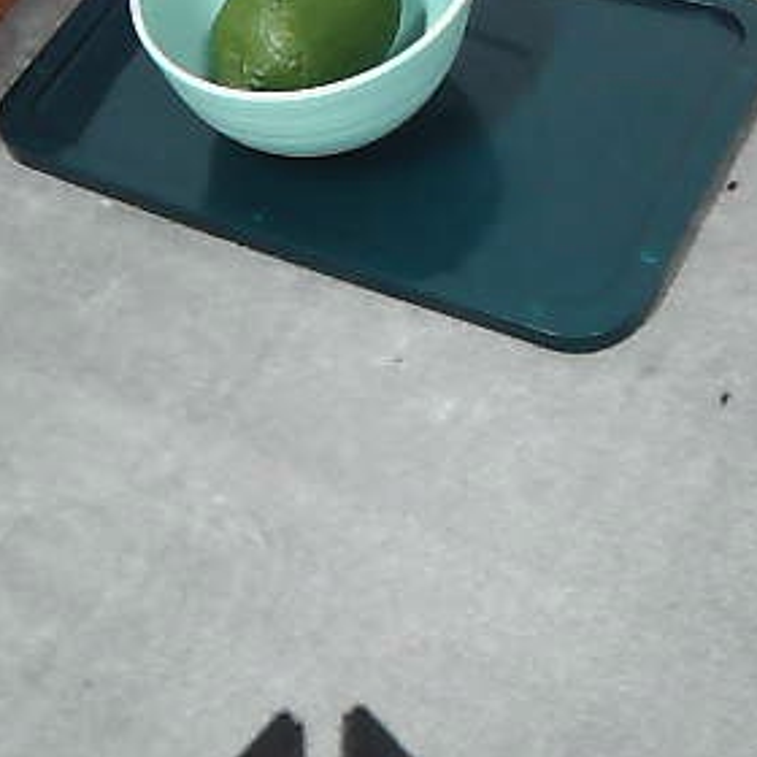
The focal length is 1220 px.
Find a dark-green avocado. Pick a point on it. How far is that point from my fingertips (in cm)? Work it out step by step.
Where the fingertips would meet: pixel (325, 751), depth ≈ 12.3 cm
Dark-green avocado: pixel (309, 17), depth ≈ 41.0 cm
Forward = object depth - fingertip depth = 41.0 - 12.3 = 28.7 cm
Right of the fingertips ≈ -0.3 cm
Down from the fingertips ≈ -17.8 cm
Total distance = √(forward² + right² + down²) = √(28.7² + (-0.3)² + (-17.8)²) = 33.8 cm
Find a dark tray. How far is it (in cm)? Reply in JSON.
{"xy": [531, 206], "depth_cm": 42.1}
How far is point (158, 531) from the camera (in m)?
0.386
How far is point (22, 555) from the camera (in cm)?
39.0
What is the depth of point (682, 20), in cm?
45.1
